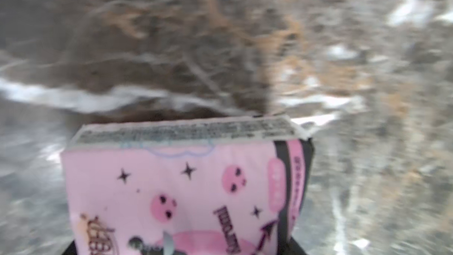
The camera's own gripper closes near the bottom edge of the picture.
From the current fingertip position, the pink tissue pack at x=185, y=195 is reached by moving 0.1 inches left, 1.3 inches up and 0.4 inches back.
